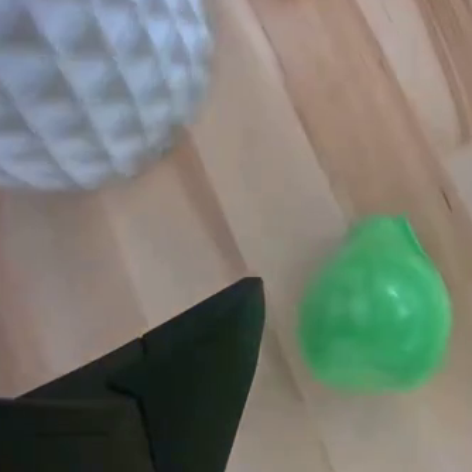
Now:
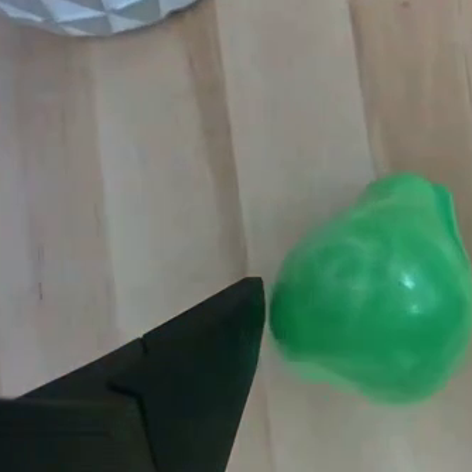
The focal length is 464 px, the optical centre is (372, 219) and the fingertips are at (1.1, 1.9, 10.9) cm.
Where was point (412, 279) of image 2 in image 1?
[395, 289]
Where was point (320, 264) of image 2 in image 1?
[325, 299]
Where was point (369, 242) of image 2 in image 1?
[355, 270]
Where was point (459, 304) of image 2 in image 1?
[435, 297]
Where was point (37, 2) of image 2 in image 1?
[59, 170]
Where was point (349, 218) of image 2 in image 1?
[338, 259]
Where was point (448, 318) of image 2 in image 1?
[430, 312]
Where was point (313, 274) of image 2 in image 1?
[322, 309]
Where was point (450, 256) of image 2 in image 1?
[419, 267]
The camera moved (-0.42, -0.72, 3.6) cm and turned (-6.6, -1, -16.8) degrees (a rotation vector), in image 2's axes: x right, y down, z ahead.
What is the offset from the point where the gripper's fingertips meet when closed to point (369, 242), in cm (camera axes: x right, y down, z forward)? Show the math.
Same point in image 1: (355, 270)
Lens distortion: small
Corrected for the turn = (355, 270) rotated by (6.6, 1, 16.8) degrees = (357, 211)
Shift in y = 211 - 242 = -31 px
Pixels from centre = 211 - 219 = -8 px
Depth = (focal length * move down - pixels from centre * move ahead) / shift = (464 * (-0.72) - (-8) * 3.6) / (-31) = (-334.08 - (-28.8)) / (-31) = -305.28 / (-31) = 9.8 cm
Right of the camera = (x - centre x) * depth / focal length = (369 - 372) * 9.8 / 464 = -0.1 cm
Down from the camera = (y - centre y) * depth / focal length = (242 - 219) * 9.8 / 464 = 0.5 cm
From the fingertips = (right, down, depth) - fingertips = (-0.1, 0.5, 9.8) - (1.1, 1.9, 10.9) = (-1.2, -1.4, -1.1) cm
Between the fingers? maybe
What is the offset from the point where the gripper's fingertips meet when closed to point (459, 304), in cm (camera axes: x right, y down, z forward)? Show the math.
Same point in image 1: (435, 297)
Lens distortion: small
Corrected for the turn = (435, 297) rotated by (6.6, 1, 16.8) degrees = (425, 259)
Shift in y = 259 - 304 = -45 px
Pixels from centre = 259 - 219 = 40 px
Depth = (focal length * move down - pixels from centre * move ahead) / shift = (464 * (-0.72) - 40 * 3.6) / (-45) = (-334.08 - 144) / (-45) = -478.08 / (-45) = 10.6 cm
Right of the camera = (x - centre x) * depth / focal length = (459 - 372) * 10.6 / 464 = 2.0 cm
Down from the camera = (y - centre y) * depth / focal length = (304 - 219) * 10.6 / 464 = 1.9 cm
From the fingertips = (right, down, depth) - fingertips = (2.0, 1.9, 10.6) - (1.1, 1.9, 10.9) = (0.9, 0.0, -0.3) cm
Between the fingers? yes
